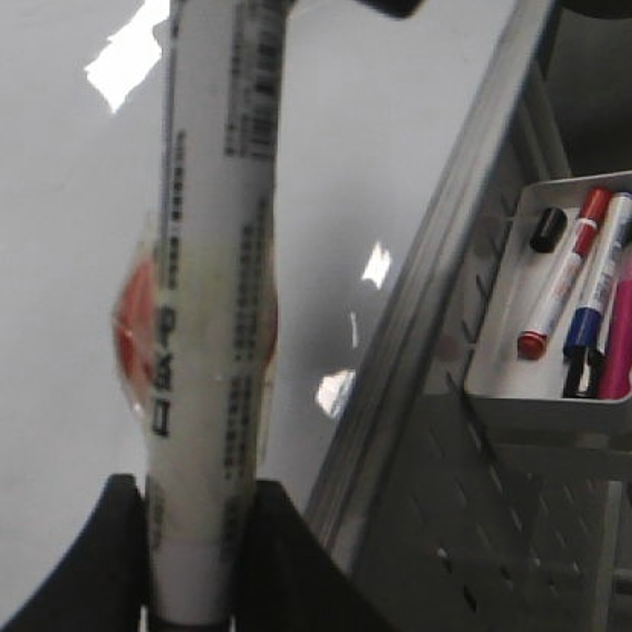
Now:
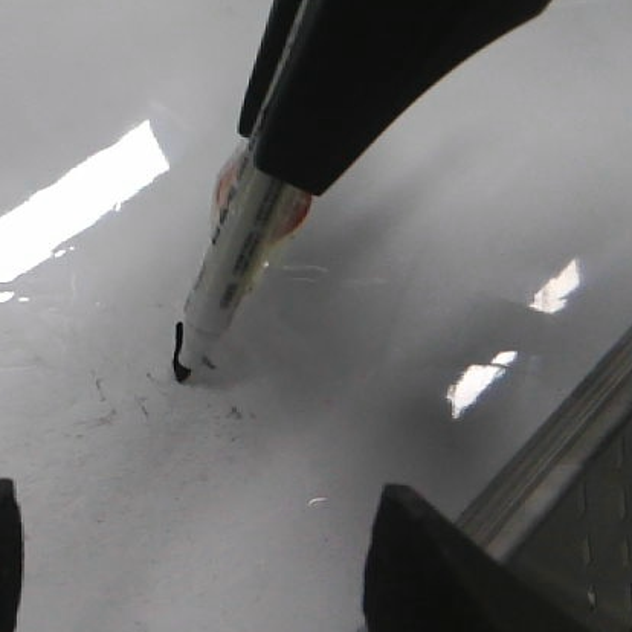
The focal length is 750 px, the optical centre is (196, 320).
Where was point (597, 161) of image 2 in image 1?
[285, 187]
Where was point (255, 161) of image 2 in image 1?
moved
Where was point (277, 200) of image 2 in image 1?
moved
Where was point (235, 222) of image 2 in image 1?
moved
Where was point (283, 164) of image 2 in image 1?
moved
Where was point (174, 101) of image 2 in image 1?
out of view
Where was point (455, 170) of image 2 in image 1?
hidden
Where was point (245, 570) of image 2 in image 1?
out of view
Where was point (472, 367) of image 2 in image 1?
hidden
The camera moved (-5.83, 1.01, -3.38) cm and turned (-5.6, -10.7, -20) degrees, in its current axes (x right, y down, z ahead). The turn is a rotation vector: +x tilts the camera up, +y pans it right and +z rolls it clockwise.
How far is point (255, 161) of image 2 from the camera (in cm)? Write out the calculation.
In image 1: it moved, so can't triangulate
Estimated depth ~ 19.5 cm
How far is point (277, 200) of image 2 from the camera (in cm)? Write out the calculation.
In image 1: it moved, so can't triangulate
Estimated depth ~ 20.4 cm
